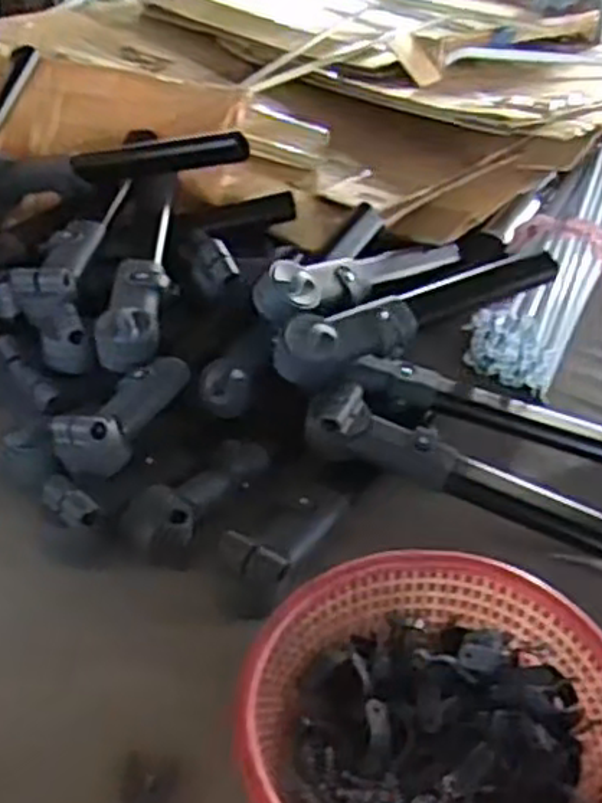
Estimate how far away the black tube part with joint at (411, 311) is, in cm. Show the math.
Endpoints: (275, 365), (548, 252)
True size ≈ 34.2 cm
Size in pixels = sqrt((548 - 275)^2 + (365 - 252)^2) = 295 px
Focal length ≈ 900 px
Depth = focal length * true size / size in pixels = 900 * 34.2 / 295 = 104.3 cm
